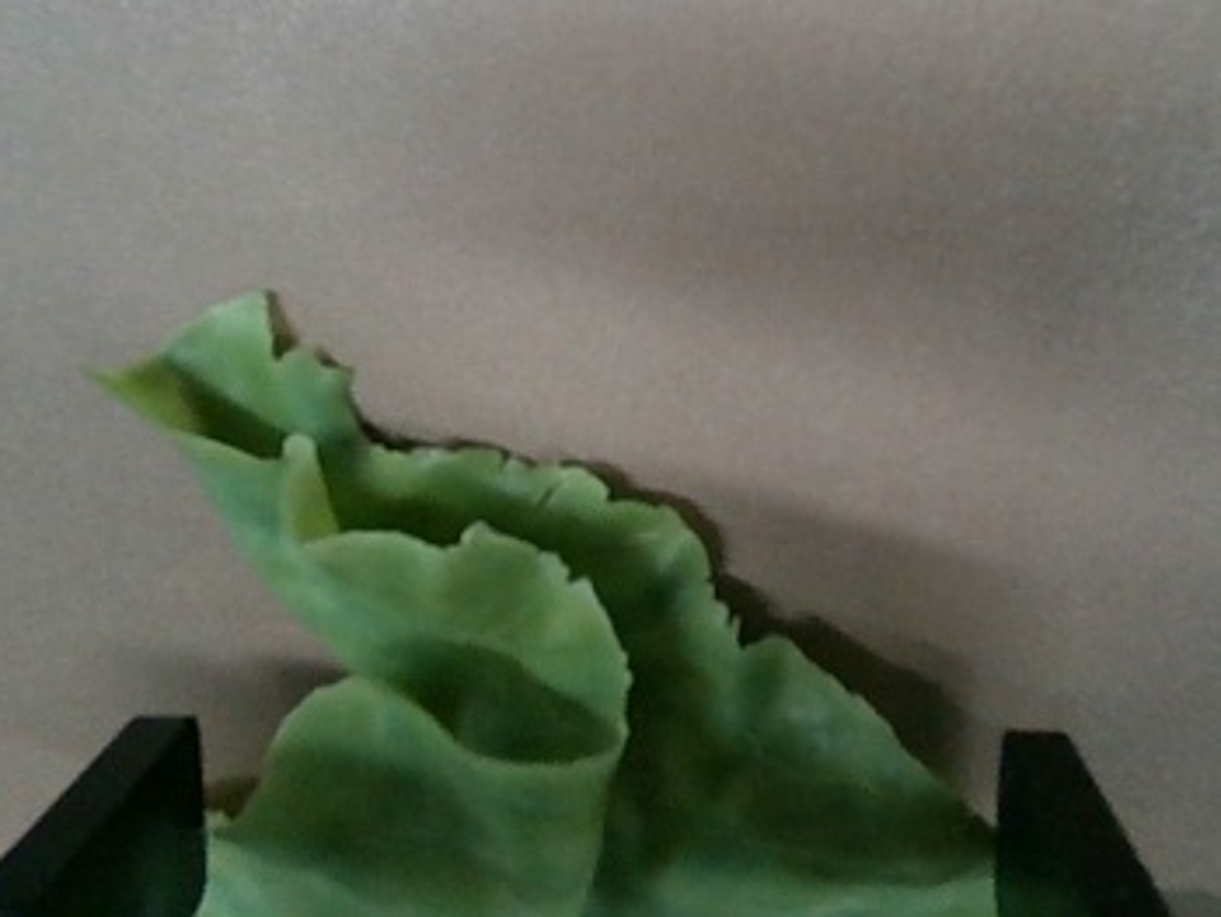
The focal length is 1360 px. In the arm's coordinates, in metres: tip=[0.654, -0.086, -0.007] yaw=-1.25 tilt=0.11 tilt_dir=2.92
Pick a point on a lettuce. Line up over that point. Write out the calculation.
Lettuce: at (570, 824)
Going straight down, the gripper lands at: (602, 794)
Gap right in the picture ≈ -0.001 m
Gap up in the picture ≈ 0.010 m (as if seen from straight overhead; perspective puts the point's pixel below the landing spot)
Picture right, in the arm's axes = (cos(yaw), sin(yaw)) = (cos(-1.25), sin(-1.25)) = (0.315, -0.949)
Picture up, in the arm's axes = (-sin(yaw), cos(yaw)) = (0.949, 0.315)
Move = gap right × picture right + gap up × picture up = -0.001 × (0.315, -0.949) + 0.010 × (0.949, 0.315) = (0.009, 0.004) m
New position = tip + move = (0.654, -0.086) + (0.009, 0.004) = (0.663, -0.082) m
Length of the move = √(0.009² + 0.004²) = 0.010 m
Already lined up (within 0.02 m)? 0.010 < 0.02, so yes
